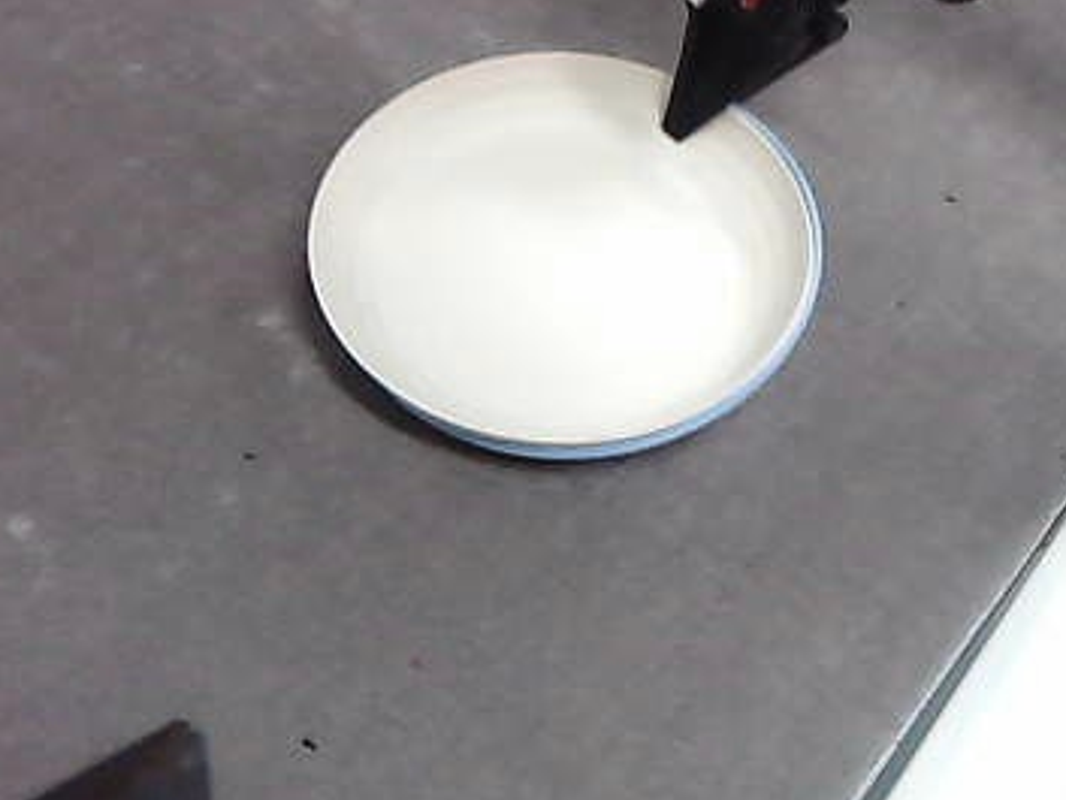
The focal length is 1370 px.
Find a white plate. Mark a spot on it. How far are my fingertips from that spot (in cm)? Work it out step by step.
Where the fingertips would meet: at (731, 753), depth: about 12.3 cm
White plate: at (548, 243), depth: about 59.9 cm
Forward = object depth - fingertip depth = 59.9 - 12.3 = 47.6 cm
Right of the fingertips: about -7.6 cm
Down from the fingertips: about -10.9 cm
Straight-line distance = sqrt(forward^2 + right^2 + down^2) = sqrt(47.6^2 + (-7.6)^2 + (-10.9)^2) = 49.4 cm
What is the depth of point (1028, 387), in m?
0.597
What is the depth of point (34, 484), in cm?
49.7
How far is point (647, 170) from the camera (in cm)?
63.1
